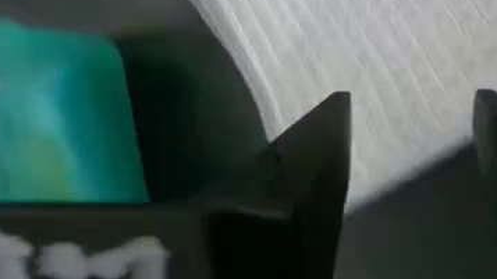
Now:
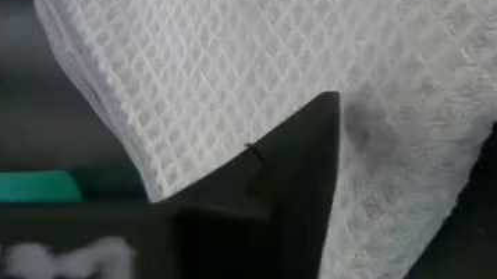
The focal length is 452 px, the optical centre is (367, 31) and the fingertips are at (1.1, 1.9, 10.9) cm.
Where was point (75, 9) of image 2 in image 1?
out of view
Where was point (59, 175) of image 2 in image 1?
[106, 48]
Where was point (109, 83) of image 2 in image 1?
out of view
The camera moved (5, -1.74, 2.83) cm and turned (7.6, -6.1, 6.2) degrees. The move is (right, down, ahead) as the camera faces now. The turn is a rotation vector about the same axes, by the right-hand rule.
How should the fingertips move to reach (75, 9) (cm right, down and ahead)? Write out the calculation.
In image 1: out of view, so can't triangulate
Estimated depth ≈ 21.3 cm
Right of the camera ≈ -13.9 cm
Down from the camera ≈ -1.1 cm
From the fingertips = (right, down, depth) - fingertips = (-13.9, -1.1, 21.3) - (1.1, 1.9, 10.9) = (-15.0, -3.0, 10.4) cm
Is that point where the fingertips would close? no
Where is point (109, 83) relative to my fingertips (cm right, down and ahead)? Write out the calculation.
In image 1: out of view, so can't triangulate
Estimated depth ≈ 19.0 cm
Right of the camera ≈ -11.0 cm
Down from the camera ≈ 2.2 cm
From the fingertips = (right, down, depth) - fingertips = (-11.0, 2.2, 19.0) - (1.1, 1.9, 10.9) = (-12.1, 0.3, 8.1) cm
Is that point where the fingertips would close? no
